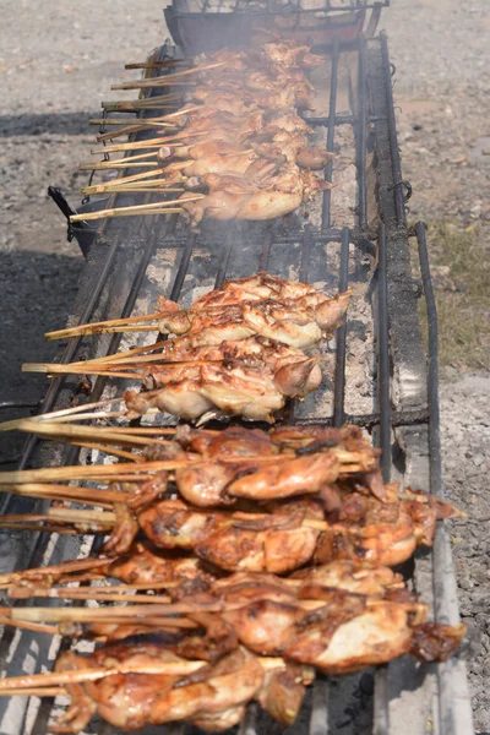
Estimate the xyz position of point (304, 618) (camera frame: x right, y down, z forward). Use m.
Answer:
(0.22, 0.93, 2.58)

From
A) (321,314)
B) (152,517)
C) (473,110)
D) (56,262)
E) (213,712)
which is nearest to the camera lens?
(213,712)

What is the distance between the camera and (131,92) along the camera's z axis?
1179 cm

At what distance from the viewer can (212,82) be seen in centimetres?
672

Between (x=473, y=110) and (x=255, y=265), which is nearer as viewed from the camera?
(x=255, y=265)

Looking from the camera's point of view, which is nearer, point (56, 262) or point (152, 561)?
point (152, 561)

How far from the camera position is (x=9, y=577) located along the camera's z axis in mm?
2867

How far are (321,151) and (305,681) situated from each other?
4.19m

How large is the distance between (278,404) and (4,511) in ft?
4.67

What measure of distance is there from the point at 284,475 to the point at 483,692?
2.38 m

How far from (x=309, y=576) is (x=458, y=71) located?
10627 millimetres

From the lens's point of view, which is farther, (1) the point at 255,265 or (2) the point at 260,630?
(1) the point at 255,265

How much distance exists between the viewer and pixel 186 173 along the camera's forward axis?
5562mm

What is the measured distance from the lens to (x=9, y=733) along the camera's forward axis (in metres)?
2.85

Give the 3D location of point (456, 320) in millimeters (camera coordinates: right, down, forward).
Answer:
(2098, -468, 6891)

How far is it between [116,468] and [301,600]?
0.96m

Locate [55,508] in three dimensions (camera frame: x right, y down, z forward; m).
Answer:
(-0.78, 0.58, 2.85)

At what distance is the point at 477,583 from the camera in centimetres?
470

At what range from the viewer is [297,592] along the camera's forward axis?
2.71 m

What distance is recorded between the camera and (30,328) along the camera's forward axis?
24.5ft

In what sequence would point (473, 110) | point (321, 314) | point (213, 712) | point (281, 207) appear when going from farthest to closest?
point (473, 110)
point (281, 207)
point (321, 314)
point (213, 712)

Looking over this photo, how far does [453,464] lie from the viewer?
5441mm

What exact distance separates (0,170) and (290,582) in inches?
356
